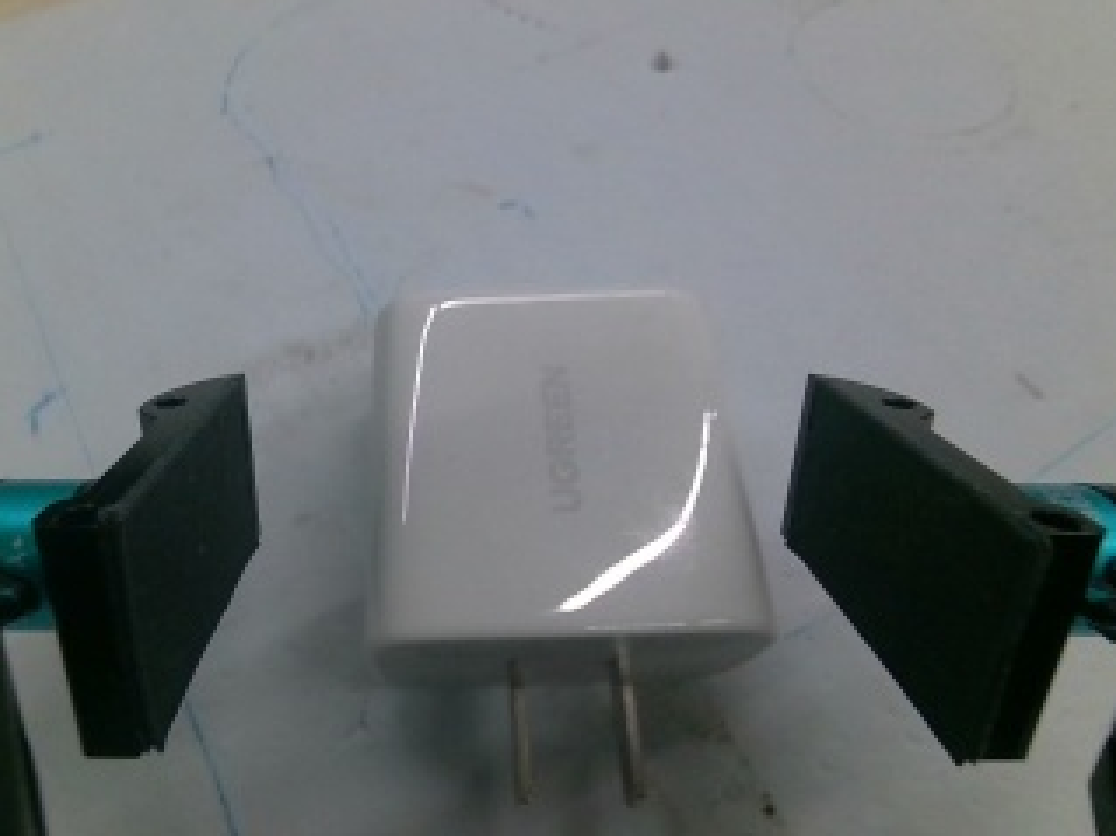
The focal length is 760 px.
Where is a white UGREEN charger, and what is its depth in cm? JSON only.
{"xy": [564, 568], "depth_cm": 9.3}
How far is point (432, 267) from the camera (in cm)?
14.3
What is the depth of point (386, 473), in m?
0.089
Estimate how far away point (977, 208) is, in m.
0.150
